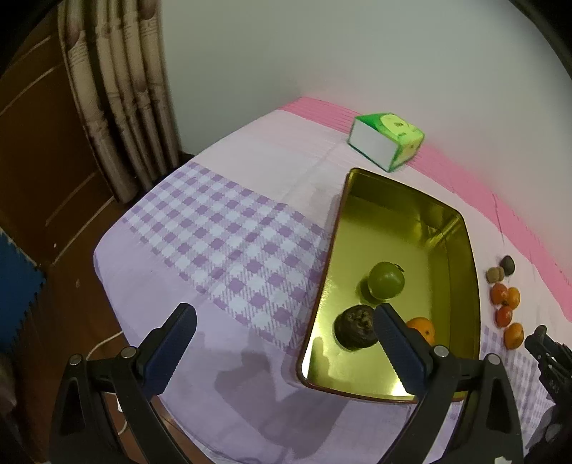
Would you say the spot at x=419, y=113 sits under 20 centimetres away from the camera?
no
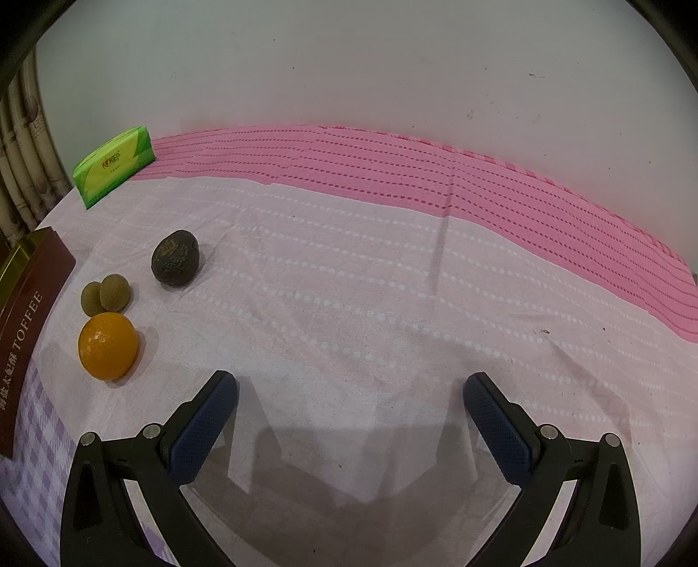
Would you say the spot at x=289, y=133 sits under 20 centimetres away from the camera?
no
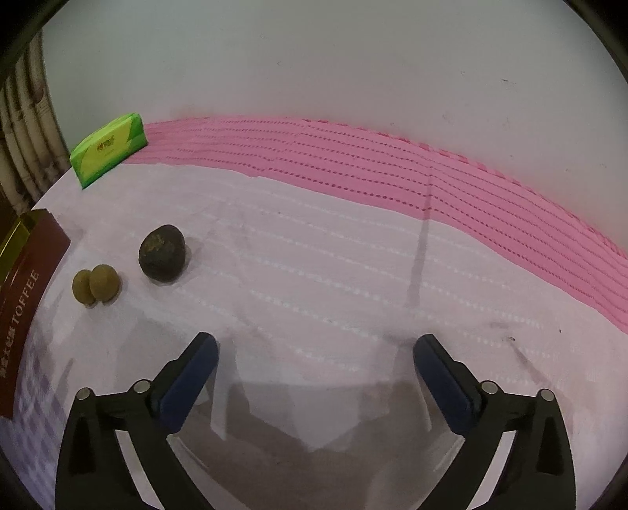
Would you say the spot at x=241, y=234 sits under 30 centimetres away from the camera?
yes
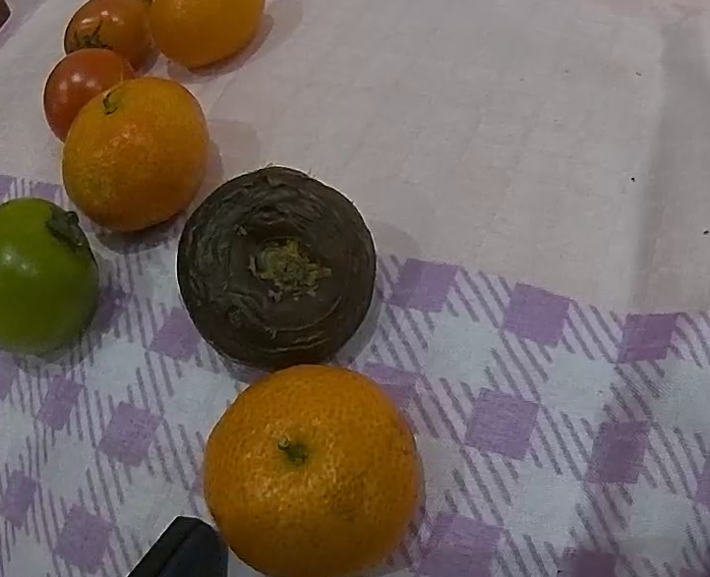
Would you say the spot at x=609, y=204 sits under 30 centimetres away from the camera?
yes
